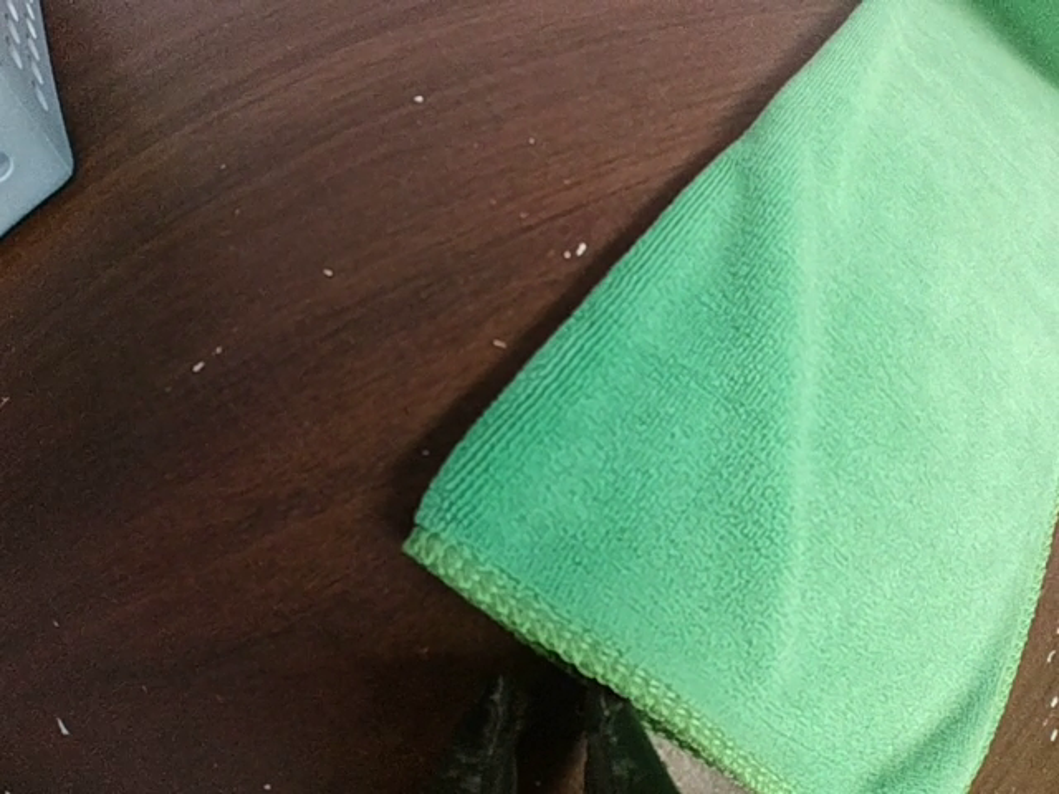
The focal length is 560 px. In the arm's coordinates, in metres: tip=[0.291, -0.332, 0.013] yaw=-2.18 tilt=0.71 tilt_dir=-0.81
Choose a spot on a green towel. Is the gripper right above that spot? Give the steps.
Green towel: pixel (755, 497)
Going straight down, the gripper lands at: (545, 696)
Gap right in the picture ≈ 0.041 m
Gap up in the picture ≈ 0.039 m
Picture right, in the arm's axes = (cos(yaw), sin(yaw)) = (cos(-2.18), sin(-2.18)) = (-0.572, -0.820)
Picture up, in the arm's axes = (-sin(yaw), cos(yaw)) = (0.820, -0.572)
Move = gap right × picture right + gap up × picture up = 0.041 × (-0.572, -0.820) + 0.039 × (0.820, -0.572) = (0.009, -0.056) m
Goal = tip + move = (0.291, -0.332) + (0.009, -0.056) = (0.300, -0.388) m
Distance to move = √(0.009² + (-0.056)²) = 0.057 m
Lined up (within 0.02 m)? 0.057 ≥ 0.02, so no
